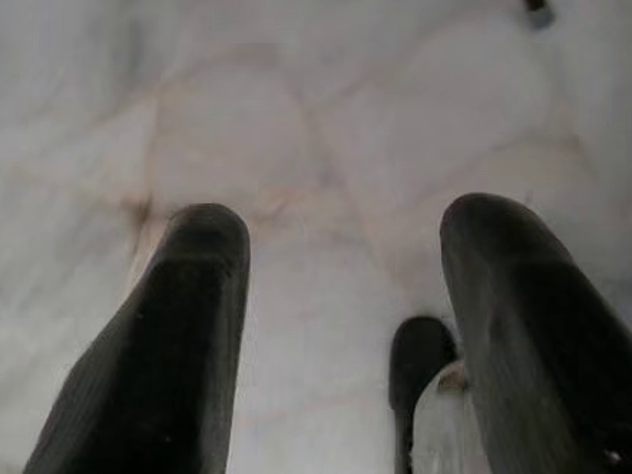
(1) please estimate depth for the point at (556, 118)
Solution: 0.642 m
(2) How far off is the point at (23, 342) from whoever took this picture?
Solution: 0.662 m
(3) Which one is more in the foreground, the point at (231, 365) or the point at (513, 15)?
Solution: The point at (231, 365)
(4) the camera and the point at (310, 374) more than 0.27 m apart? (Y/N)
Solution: Y
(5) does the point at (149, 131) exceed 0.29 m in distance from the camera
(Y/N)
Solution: Y
